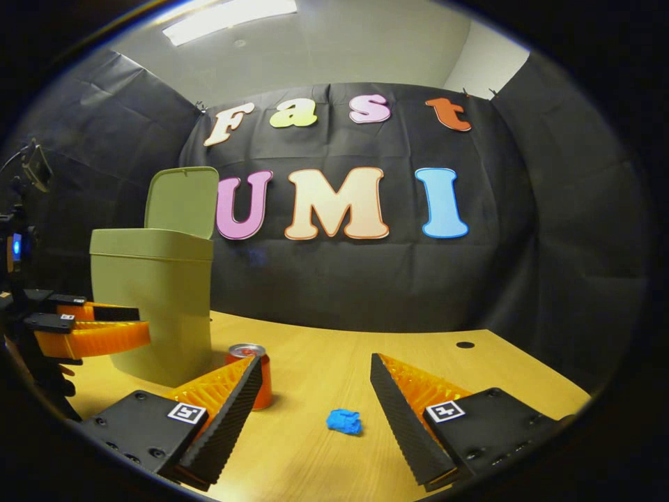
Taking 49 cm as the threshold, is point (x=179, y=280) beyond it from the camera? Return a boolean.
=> false
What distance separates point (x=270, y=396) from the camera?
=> 26.4 cm
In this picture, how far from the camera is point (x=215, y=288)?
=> 89.4 cm
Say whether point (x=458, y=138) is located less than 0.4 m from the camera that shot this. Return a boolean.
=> false
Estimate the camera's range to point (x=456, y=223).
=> 70.2 cm
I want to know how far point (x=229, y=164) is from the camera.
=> 94.2 cm
